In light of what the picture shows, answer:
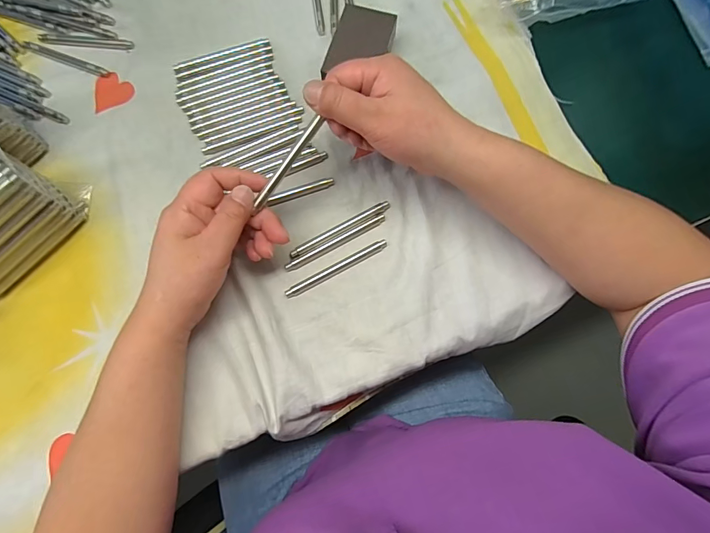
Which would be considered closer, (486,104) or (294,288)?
(294,288)

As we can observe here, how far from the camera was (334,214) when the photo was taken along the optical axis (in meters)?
0.350

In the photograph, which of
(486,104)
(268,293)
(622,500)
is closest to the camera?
(622,500)

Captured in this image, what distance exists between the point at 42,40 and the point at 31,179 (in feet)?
0.630

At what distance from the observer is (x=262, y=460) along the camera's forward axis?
1.539ft

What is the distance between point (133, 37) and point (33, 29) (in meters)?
0.100

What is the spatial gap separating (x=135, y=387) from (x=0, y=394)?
14.7 centimetres

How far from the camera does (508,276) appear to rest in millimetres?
341

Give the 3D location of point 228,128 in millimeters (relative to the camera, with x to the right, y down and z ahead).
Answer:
(-117, -127, 366)

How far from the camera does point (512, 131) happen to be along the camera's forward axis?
367 mm

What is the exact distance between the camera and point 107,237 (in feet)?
1.119

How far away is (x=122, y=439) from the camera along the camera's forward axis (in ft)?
0.831

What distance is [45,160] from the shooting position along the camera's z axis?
35.7 centimetres

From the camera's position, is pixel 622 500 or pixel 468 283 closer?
pixel 622 500

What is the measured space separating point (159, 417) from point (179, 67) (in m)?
0.314

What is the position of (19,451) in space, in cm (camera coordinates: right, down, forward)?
(-26.1, 14.4, 30.3)

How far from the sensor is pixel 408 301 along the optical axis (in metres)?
0.331

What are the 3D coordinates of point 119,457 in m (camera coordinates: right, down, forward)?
(-0.150, 0.121, 0.251)

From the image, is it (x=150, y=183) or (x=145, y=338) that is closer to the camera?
(x=145, y=338)

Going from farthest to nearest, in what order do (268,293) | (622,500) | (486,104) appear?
(486,104)
(268,293)
(622,500)

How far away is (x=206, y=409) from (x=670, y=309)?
0.336 metres

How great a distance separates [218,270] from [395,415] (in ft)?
0.972

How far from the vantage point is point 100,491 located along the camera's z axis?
0.804ft
